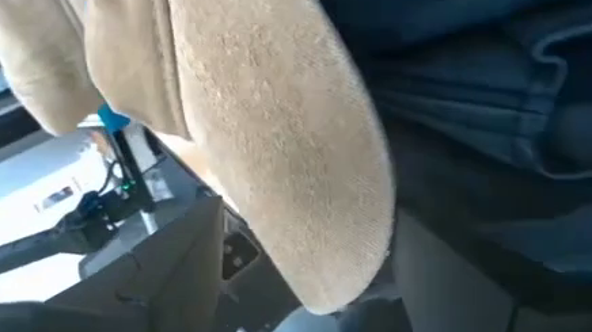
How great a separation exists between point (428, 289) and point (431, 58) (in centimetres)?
7.4

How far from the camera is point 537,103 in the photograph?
0.389ft

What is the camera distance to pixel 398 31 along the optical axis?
13.5cm

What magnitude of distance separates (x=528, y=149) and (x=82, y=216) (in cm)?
79.4

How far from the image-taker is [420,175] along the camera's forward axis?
149 millimetres

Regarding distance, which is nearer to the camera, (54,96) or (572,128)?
(572,128)

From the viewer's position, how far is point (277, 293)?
0.406 metres

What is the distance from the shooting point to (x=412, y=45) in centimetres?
13.5

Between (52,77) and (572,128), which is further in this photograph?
(52,77)

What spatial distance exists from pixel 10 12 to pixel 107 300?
0.236 m

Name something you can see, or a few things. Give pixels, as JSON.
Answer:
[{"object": "tan hat", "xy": [245, 69]}]

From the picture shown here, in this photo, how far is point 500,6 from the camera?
11.3 centimetres

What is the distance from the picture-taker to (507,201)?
13.3 cm

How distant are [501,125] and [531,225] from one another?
2.9 centimetres

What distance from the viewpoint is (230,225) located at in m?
0.436

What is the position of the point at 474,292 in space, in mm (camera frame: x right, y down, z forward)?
(28, 20, 74)

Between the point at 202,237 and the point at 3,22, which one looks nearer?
the point at 202,237

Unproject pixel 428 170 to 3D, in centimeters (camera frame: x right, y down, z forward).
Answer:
(4.3, 0.1, 14.8)
